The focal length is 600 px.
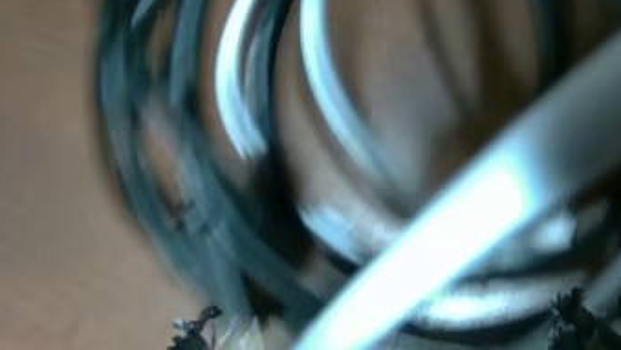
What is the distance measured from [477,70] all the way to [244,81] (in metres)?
0.058

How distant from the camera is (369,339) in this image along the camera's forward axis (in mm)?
142

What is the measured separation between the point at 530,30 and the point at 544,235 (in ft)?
0.135

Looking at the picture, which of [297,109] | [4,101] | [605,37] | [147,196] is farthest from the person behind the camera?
[4,101]

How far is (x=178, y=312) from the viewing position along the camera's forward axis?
0.173 meters

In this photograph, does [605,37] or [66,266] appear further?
[66,266]

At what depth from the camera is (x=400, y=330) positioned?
13.9cm

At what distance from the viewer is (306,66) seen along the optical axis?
13.9 cm

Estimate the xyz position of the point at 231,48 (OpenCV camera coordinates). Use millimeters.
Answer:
(-19, -31, 148)

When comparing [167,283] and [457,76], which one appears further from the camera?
[167,283]

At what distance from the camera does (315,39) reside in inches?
5.36

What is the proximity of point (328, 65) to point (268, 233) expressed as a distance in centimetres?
4.6

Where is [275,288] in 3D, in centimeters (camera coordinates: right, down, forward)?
(-0.8, 2.9, 15.4)

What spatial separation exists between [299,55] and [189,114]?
0.036 metres

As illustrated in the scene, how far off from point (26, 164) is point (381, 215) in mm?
120

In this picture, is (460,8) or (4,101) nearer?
(460,8)

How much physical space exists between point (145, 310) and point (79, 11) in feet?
0.286

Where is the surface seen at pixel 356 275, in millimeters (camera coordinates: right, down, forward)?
(11, 24, 142)

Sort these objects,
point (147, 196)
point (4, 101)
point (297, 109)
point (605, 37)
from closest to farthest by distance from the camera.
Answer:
point (605, 37)
point (297, 109)
point (147, 196)
point (4, 101)

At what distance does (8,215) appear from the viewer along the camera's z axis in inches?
7.99

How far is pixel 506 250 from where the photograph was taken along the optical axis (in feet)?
0.399

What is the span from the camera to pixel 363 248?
14.0 centimetres

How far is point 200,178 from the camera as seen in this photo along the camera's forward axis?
0.512 ft
